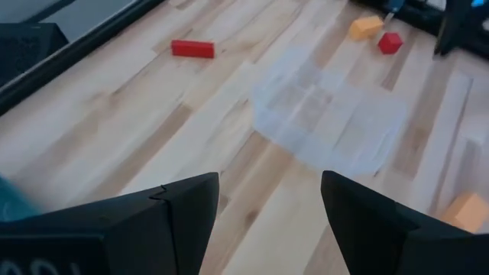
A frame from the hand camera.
Prompt: If a cloth is pulled across the picture starting from the right edge, which gets covered first: the red bar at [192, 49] or the orange-yellow block at [365, 27]?
Response: the orange-yellow block

Prompt: Which appears later when sweeping across the photo from right to left, the red bar or the orange-yellow block at [365, 27]?
Response: the red bar

